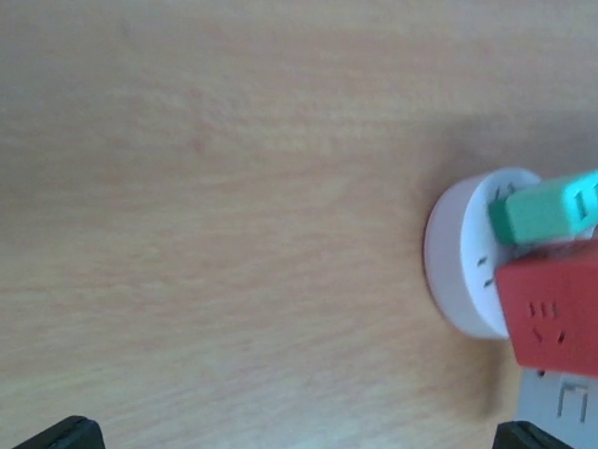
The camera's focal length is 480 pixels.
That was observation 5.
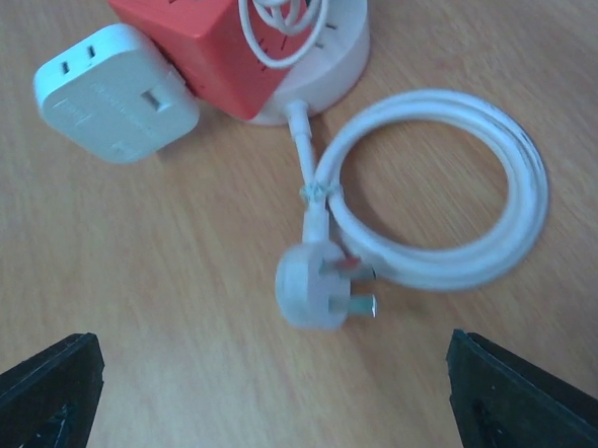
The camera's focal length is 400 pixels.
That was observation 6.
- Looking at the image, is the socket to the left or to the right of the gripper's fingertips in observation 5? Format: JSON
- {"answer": "right"}
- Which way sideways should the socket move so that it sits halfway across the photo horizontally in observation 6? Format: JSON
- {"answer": "right"}
